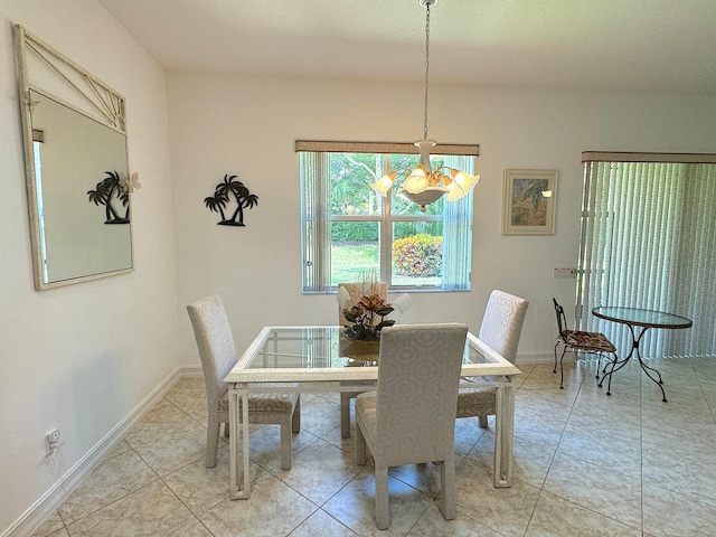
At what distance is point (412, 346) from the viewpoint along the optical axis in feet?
4.92

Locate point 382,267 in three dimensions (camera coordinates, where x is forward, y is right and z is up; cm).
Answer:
(366, 25, 1)

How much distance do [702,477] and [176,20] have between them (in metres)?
4.33

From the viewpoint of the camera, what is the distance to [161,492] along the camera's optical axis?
1895 millimetres

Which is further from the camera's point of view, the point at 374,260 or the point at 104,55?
the point at 374,260

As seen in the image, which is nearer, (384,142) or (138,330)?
(138,330)

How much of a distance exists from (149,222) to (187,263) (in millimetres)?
592

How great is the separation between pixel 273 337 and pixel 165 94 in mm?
2457

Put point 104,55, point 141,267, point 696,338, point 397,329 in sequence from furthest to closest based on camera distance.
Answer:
point 696,338 → point 141,267 → point 104,55 → point 397,329

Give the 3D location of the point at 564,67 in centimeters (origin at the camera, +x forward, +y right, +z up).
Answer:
(307, 177, 173)

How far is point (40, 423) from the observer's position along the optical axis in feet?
5.68

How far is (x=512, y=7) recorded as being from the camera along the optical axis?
2238 mm

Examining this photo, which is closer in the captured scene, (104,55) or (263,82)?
(104,55)

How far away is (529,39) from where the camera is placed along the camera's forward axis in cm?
261

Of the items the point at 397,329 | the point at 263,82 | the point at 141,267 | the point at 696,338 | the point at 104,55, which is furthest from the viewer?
the point at 696,338

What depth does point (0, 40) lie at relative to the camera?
1.54 metres

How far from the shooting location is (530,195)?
3.63 meters

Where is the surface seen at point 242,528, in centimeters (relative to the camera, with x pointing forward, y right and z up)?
(167, -54, -122)

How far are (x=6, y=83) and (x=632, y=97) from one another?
15.9 feet

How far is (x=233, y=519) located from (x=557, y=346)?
11.2ft

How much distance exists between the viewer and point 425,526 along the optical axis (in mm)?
1682

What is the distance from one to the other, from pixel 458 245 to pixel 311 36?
227cm

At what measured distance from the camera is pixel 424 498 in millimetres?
1860
